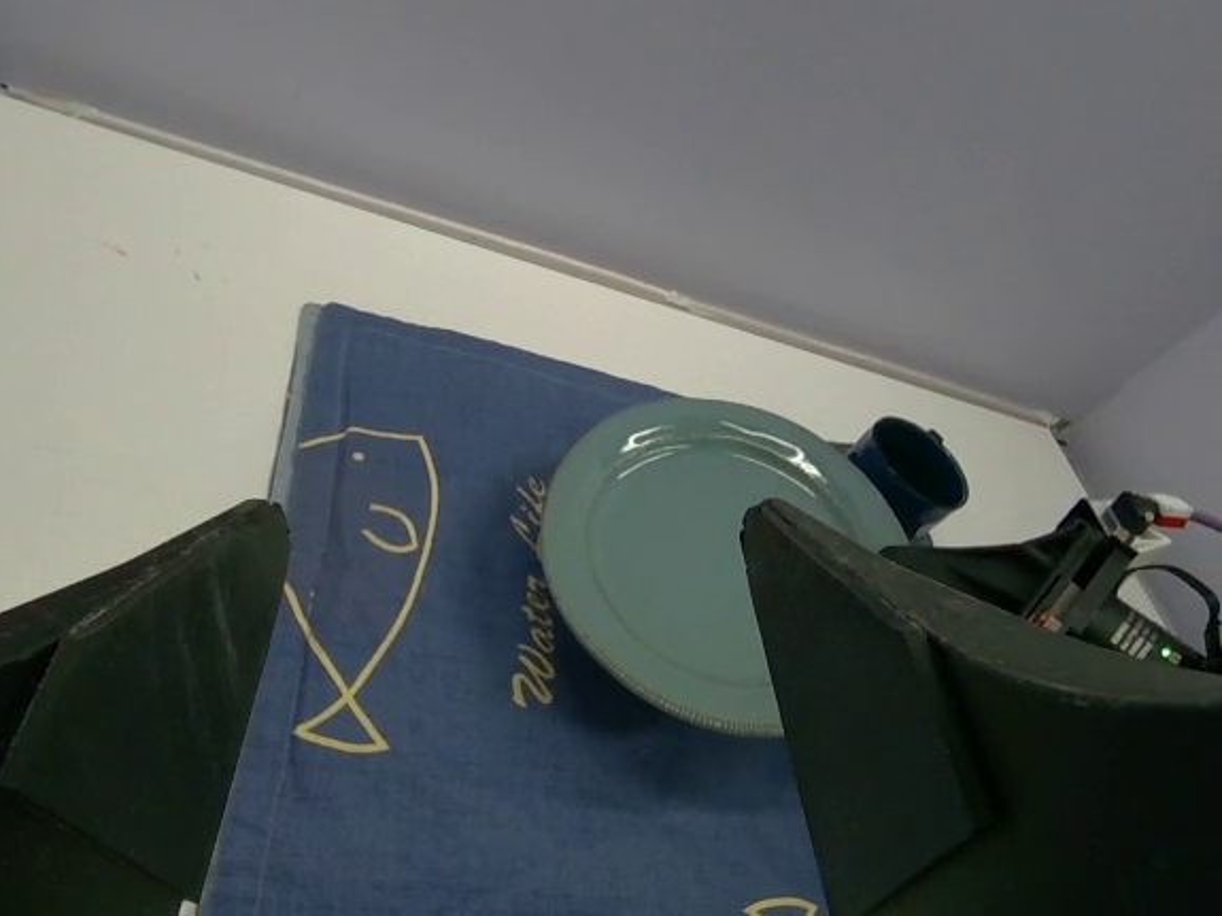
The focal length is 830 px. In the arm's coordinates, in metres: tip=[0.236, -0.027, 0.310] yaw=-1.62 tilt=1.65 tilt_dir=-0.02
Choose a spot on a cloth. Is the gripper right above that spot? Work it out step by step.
Cloth: pixel (445, 761)
Spot straight below the gripper: (258, 913)
Gap right in the image: about 0.076 m
Gap up in the image: about 0.076 m
Image right, in the arm's axes = (cos(yaw), sin(yaw)) = (cos(-1.62), sin(-1.62)) = (-0.049, -0.999)
Image up, in the arm's axes = (-sin(yaw), cos(yaw)) = (0.999, -0.049)
Move = gap right * image right + gap up * image up = 0.076 * (-0.049, -0.999) + 0.076 * (0.999, -0.049) = (0.072, -0.080) m
New position = tip + move = (0.236, -0.027) + (0.072, -0.080) = (0.308, -0.107) m
Length of the move = sqrt(0.072^2 + (-0.080)^2) = 0.108 m
Lined up (within 0.02 m)? 0.108 >= 0.02, so no
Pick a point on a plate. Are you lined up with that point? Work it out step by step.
Plate: pixel (653, 492)
Spot straight below the gripper: (258, 913)
Gap right in the image: about 0.178 m
Gap up in the image: about 0.235 m
Image right, in the arm's axes = (cos(yaw), sin(yaw)) = (cos(-1.62), sin(-1.62)) = (-0.049, -0.999)
Image up, in the arm's axes = (-sin(yaw), cos(yaw)) = (0.999, -0.049)
Move = gap right * image right + gap up * image up = 0.178 * (-0.049, -0.999) + 0.235 * (0.999, -0.049) = (0.226, -0.189) m
New position = tip + move = (0.236, -0.027) + (0.226, -0.189) = (0.462, -0.216) m
Length of the move = sqrt(0.226^2 + (-0.189)^2) = 0.295 m
Lined up (within 0.02 m)? 0.295 >= 0.02, so no
